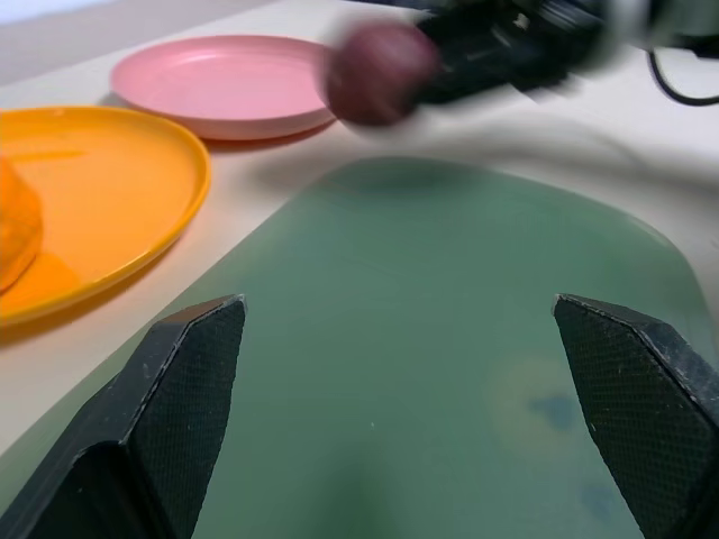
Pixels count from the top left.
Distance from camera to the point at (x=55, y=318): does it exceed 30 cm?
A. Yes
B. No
B
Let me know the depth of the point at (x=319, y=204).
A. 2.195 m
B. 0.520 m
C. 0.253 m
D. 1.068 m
C
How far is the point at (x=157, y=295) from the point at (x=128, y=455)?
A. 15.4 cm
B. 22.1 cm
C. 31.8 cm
A
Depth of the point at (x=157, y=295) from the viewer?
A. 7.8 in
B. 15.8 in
A
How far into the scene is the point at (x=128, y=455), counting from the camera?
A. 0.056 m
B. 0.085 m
A
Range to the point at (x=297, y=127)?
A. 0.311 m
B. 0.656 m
A
